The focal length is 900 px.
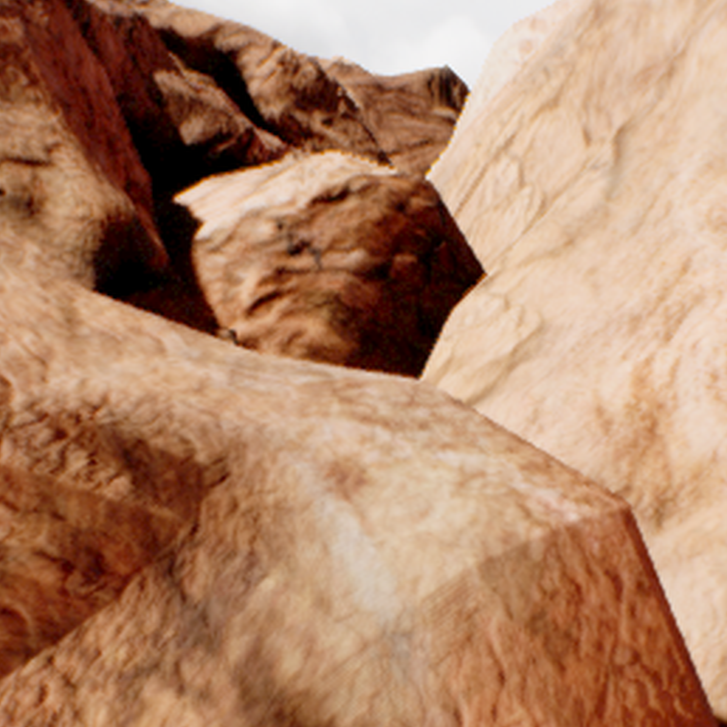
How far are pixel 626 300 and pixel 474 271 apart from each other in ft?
9.91

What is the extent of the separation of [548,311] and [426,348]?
5.55 feet

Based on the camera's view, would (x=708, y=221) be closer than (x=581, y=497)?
No

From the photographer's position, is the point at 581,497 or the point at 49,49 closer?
the point at 581,497

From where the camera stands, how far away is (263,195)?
31.0ft

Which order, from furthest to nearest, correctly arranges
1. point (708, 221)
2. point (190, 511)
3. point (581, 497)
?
point (708, 221), point (190, 511), point (581, 497)

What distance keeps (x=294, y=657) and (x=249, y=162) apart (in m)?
10.1

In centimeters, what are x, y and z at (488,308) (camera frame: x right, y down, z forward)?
(114, -43, 839)

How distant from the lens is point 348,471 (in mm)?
3920

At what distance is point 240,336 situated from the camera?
27.1 ft

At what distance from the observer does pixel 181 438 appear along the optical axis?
4.22 meters

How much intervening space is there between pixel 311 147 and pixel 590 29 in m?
21.0

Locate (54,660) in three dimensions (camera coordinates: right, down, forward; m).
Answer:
(-1.41, 1.36, 3.97)

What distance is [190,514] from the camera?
4.11 m

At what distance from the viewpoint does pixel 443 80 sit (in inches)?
1659

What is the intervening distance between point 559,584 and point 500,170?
358 inches

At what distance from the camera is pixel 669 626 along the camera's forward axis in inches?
144

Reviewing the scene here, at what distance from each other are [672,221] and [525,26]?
11.4m

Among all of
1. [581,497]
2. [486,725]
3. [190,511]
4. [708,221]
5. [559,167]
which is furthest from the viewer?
[559,167]

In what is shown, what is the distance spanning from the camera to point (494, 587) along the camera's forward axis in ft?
11.3

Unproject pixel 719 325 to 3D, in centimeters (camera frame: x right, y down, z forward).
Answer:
(243, -22, 625)

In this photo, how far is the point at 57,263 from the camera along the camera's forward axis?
5.64m

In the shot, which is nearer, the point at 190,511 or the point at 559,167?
the point at 190,511
